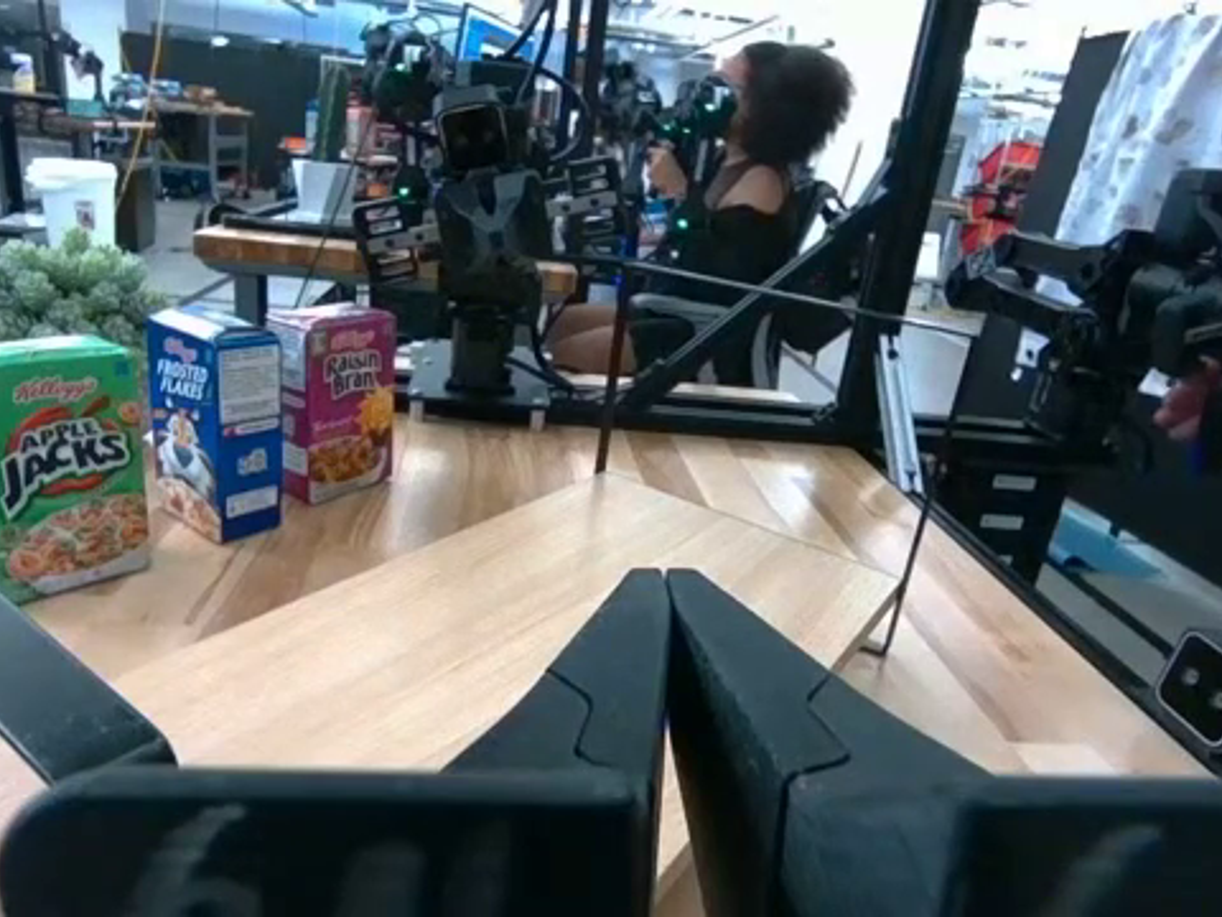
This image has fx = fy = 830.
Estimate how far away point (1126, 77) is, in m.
2.808
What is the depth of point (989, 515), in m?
0.836
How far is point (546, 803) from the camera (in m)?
0.035
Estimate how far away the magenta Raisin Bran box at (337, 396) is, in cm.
57.1
